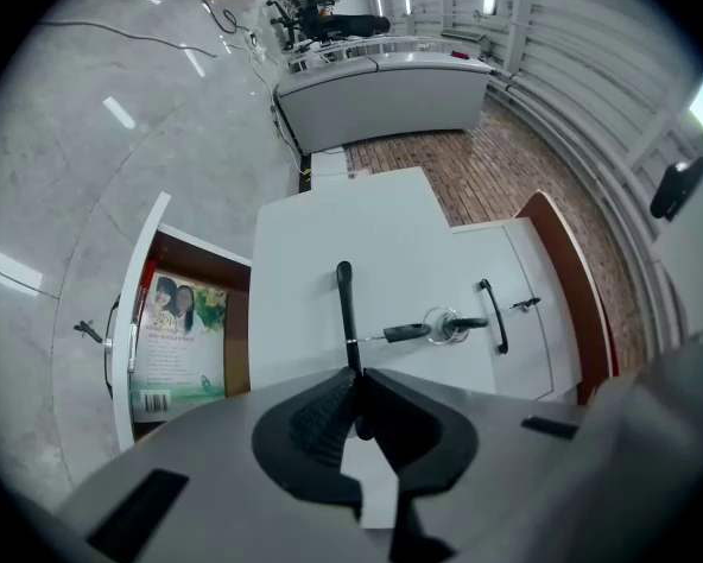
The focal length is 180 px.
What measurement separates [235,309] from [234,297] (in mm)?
23

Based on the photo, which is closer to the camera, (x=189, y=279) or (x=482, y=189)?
(x=189, y=279)

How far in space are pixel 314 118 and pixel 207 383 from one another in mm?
1502

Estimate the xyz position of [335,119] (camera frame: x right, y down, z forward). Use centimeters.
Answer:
(-12.0, -114.6, 100.5)

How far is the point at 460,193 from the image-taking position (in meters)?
0.943

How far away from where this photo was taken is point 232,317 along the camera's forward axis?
292mm

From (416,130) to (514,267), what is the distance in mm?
1478

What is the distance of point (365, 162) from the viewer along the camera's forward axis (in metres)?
1.173

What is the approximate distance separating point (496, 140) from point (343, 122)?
132.4 centimetres

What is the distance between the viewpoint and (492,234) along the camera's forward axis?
26.5 centimetres

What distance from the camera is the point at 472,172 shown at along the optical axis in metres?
0.976

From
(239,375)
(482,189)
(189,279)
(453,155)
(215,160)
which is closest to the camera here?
(189,279)

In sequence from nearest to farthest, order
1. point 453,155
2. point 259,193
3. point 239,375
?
1. point 239,375
2. point 259,193
3. point 453,155

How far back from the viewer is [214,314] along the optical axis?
262 millimetres

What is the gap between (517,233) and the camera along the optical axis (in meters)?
0.254

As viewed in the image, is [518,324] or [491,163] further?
[491,163]

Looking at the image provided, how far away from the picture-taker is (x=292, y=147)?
1093 mm

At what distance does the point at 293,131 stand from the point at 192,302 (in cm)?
139.4

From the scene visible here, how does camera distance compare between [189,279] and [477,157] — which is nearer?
[189,279]

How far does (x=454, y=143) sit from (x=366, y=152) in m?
0.723

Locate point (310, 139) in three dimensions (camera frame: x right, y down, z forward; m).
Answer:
(-0.315, -1.075, 1.131)

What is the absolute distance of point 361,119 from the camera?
3.350ft

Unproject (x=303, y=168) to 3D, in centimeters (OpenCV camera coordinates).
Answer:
(-36.5, -85.3, 119.4)
